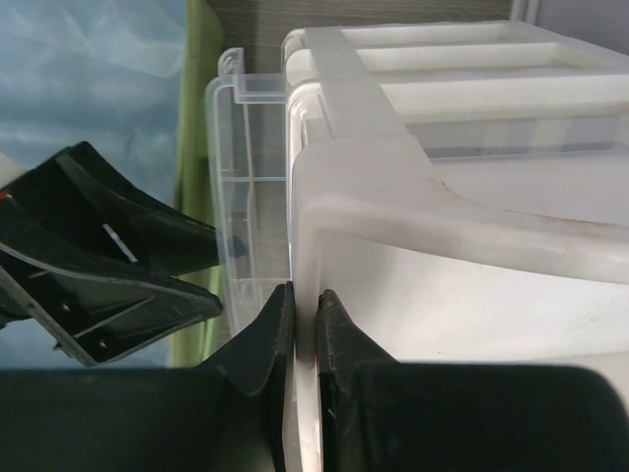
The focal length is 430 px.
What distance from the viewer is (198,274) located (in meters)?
0.33

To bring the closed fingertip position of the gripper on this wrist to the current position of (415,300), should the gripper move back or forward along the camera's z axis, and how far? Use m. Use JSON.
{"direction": "forward", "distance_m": 0.066}

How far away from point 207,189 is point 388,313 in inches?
7.35

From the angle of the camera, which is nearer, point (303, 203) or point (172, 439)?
point (172, 439)

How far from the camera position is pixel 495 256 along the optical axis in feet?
0.35

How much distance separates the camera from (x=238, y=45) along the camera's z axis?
400mm

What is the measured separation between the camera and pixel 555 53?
10.65 inches

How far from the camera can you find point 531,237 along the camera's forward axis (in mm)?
106

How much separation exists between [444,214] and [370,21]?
34.2cm

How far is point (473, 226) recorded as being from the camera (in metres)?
0.11

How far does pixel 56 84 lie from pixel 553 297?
17.89 inches

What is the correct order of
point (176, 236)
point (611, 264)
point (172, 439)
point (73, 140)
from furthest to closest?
point (73, 140)
point (176, 236)
point (611, 264)
point (172, 439)

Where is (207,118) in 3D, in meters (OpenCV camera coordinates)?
(-0.079, -0.087, 0.314)

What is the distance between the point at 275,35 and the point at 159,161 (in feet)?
0.52

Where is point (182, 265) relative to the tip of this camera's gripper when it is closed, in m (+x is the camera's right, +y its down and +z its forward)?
(-0.086, 0.000, 0.138)

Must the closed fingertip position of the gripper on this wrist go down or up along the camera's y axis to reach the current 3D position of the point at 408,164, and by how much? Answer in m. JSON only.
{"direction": "up", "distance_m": 0.042}

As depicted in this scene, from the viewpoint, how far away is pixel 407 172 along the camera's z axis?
5.08 inches

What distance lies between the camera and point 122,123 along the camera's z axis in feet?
1.31

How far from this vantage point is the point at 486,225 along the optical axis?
10.8cm

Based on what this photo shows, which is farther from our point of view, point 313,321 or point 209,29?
point 209,29

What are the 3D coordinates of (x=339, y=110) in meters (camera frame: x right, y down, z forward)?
(0.010, -0.051, 0.172)

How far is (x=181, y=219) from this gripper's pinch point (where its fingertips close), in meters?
0.15

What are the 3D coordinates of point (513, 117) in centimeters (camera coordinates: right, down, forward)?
(10.9, -6.5, 23.3)

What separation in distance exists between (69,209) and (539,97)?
0.28 meters

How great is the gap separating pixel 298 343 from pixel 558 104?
20.5 centimetres

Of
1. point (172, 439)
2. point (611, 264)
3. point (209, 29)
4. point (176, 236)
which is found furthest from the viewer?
point (209, 29)

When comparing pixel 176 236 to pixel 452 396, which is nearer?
pixel 452 396
